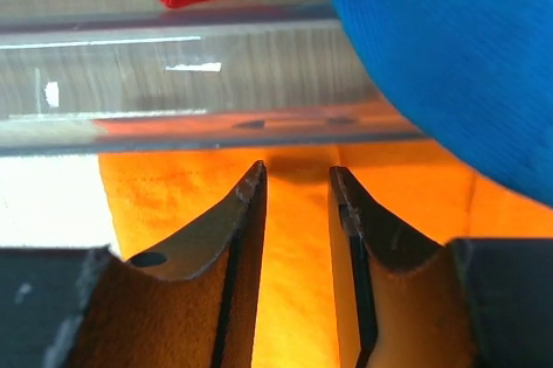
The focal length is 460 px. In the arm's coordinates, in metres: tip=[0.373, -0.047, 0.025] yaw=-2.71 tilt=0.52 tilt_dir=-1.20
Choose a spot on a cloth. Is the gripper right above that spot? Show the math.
Cloth: at (523, 35)
Spot straight below the gripper: (298, 163)
Gap right in the picture ~ 0.020 m
Gap up in the picture ~ 0.062 m
Picture right, in the arm's axes = (cos(yaw), sin(yaw)) = (cos(-2.71), sin(-2.71)) = (-0.908, -0.418)
Picture up, in the arm's axes = (-sin(yaw), cos(yaw)) = (0.418, -0.908)
Move = gap right * picture right + gap up * picture up = 0.020 * (-0.908, -0.418) + 0.062 * (0.418, -0.908) = (0.008, -0.065) m
Target = tip + move = (0.373, -0.047) + (0.008, -0.065) = (0.381, -0.112) m
Length of the move = sqrt(0.008**2 + (-0.065)**2) = 0.065 m
Lined up (within 0.02 m)? 0.065 >= 0.02, so no
